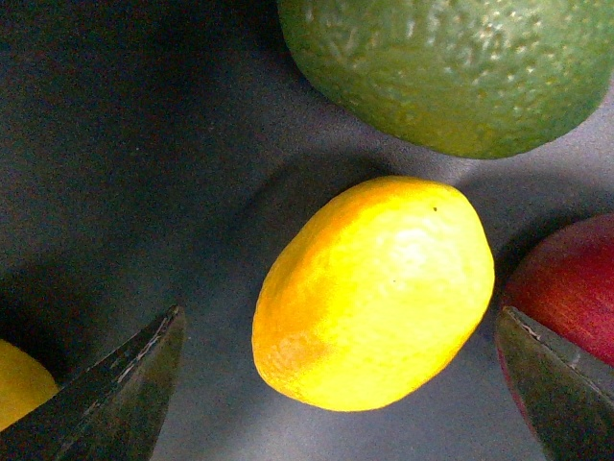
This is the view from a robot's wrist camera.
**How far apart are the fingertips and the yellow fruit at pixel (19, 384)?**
123mm

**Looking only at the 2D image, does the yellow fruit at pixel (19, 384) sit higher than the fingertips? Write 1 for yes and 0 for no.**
0

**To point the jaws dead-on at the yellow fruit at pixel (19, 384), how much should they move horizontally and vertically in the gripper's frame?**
left 112mm and down 46mm

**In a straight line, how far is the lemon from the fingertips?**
14mm

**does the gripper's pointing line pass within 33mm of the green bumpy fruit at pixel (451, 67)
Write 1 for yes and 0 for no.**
0

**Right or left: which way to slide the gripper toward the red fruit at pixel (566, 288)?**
right

